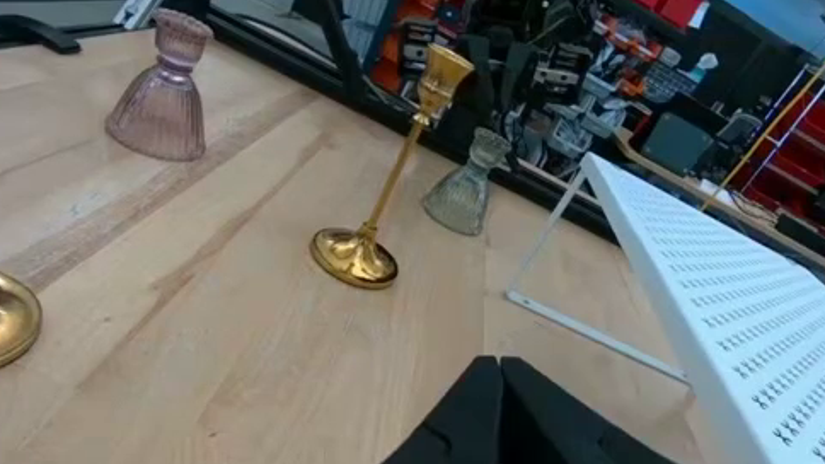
(1) A person stands in front of the camera, facing it. Which of their hands, right or left, is farther from the vase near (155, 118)?
Solution: Left
(2) To get rid of the vase with a single half-width crop, which side should I cut away, left or right?
Solution: Left
